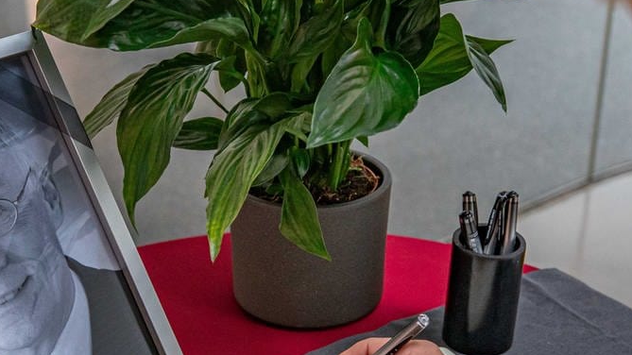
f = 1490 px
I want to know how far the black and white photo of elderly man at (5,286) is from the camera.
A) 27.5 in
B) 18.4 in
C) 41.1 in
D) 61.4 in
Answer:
C
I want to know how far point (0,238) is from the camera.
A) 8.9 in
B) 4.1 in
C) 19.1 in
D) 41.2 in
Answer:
D
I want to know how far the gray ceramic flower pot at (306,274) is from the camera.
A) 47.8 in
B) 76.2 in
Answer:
A
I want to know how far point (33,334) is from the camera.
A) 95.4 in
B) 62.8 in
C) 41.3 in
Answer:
C
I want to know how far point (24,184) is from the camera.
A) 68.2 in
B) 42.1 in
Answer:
B
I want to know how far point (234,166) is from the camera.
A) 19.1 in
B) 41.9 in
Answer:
B
